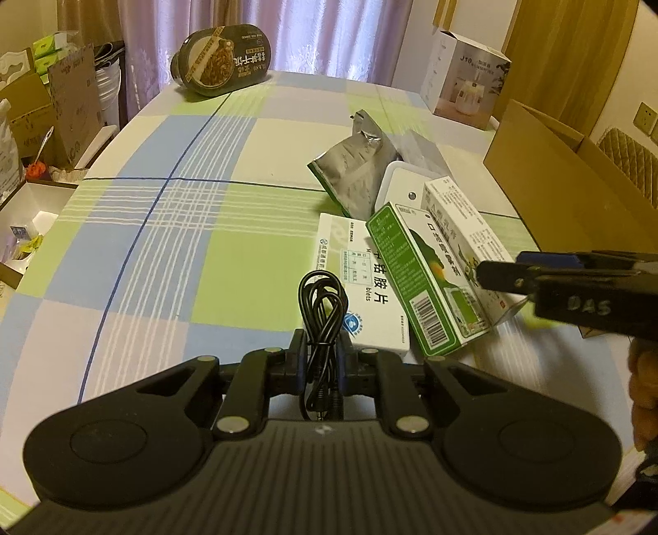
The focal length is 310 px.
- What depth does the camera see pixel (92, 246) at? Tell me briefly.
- The depth of pixel (92, 246) is 0.226 m.
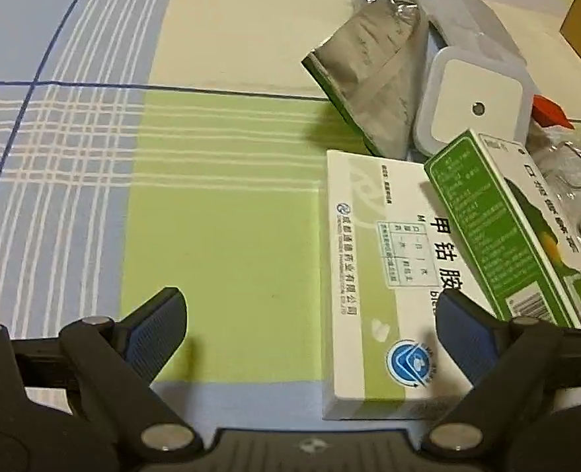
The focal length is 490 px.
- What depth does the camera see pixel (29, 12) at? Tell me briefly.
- The depth of pixel (29, 12) is 0.295 m.
